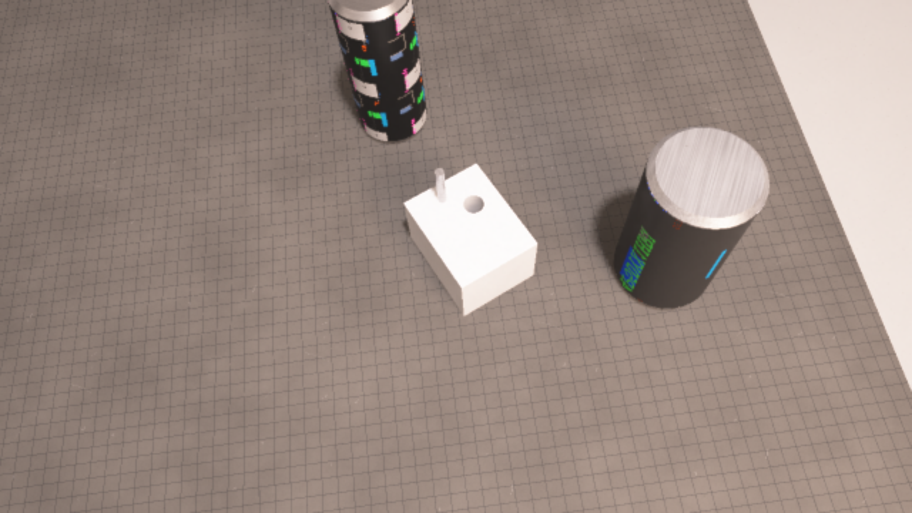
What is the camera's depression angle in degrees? 64
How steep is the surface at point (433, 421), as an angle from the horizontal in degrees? 0
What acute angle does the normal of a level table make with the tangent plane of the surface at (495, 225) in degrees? 90
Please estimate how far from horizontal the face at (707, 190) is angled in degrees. 0
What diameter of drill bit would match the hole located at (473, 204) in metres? 0.014
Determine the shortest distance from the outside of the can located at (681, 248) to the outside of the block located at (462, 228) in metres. 0.056
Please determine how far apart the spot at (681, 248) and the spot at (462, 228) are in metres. 0.138
